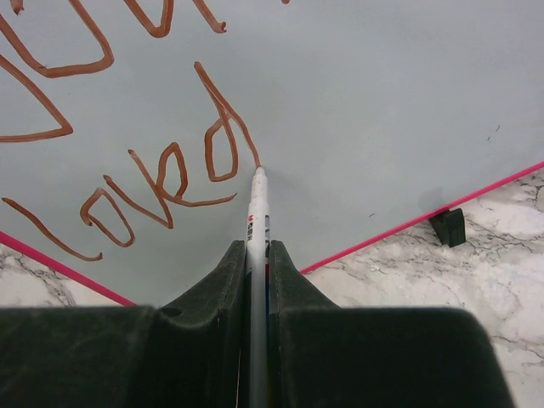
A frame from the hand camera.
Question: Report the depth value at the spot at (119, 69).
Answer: 12.9 cm

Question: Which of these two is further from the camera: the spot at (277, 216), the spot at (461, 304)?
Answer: the spot at (461, 304)

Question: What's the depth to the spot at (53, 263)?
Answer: 19.5 cm

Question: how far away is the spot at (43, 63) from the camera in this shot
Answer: 12.1 cm

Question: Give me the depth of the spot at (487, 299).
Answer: 25.7 cm

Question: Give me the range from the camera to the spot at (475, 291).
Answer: 25.9 cm

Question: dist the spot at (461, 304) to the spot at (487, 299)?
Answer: 2.0 cm

